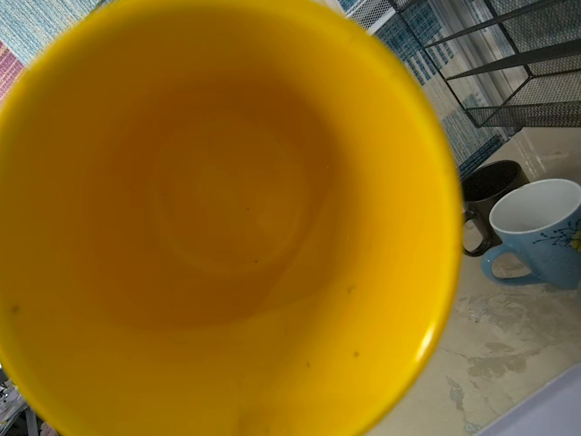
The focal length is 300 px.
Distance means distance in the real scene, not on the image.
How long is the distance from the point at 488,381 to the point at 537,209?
20.1 cm

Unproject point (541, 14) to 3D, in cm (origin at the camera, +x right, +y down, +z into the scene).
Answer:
(39.6, -30.3, 54.6)

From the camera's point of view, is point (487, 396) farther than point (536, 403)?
Yes

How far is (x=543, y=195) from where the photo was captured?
1.301 feet

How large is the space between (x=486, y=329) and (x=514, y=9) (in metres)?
0.505

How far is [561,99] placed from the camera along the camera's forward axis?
1.932 ft

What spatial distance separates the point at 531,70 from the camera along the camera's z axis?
62.0 centimetres

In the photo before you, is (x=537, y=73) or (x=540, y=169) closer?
(x=540, y=169)

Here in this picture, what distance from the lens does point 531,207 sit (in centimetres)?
40.8

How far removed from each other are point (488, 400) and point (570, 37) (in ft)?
1.752

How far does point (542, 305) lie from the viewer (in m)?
0.398

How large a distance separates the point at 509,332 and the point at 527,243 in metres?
0.110

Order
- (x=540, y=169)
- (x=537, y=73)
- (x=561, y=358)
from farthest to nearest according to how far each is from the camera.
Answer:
(x=537, y=73) > (x=540, y=169) > (x=561, y=358)

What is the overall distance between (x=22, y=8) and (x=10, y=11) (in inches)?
0.88

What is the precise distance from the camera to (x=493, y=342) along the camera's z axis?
1.313 feet

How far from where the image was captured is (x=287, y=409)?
0.209ft

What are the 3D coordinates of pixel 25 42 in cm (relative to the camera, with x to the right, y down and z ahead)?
(-50.3, -31.2, 52.2)

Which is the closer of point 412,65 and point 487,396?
point 487,396

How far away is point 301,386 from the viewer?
0.221ft

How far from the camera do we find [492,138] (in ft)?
2.467

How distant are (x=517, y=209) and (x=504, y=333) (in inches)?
5.70

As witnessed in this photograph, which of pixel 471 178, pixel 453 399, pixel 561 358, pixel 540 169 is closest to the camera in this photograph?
pixel 561 358

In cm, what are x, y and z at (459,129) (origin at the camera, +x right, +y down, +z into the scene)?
(37.1, -18.3, 73.2)
